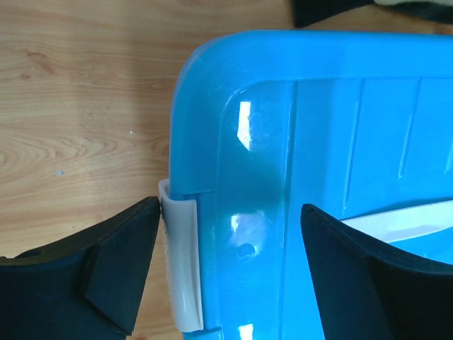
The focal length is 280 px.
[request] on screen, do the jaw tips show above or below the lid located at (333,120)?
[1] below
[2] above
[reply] [1] below
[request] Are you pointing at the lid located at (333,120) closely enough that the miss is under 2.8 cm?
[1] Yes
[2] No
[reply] [2] No
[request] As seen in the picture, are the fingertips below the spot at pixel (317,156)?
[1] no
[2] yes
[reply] [2] yes
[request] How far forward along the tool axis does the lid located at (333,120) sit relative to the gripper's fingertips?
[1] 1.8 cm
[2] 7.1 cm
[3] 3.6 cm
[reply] [3] 3.6 cm
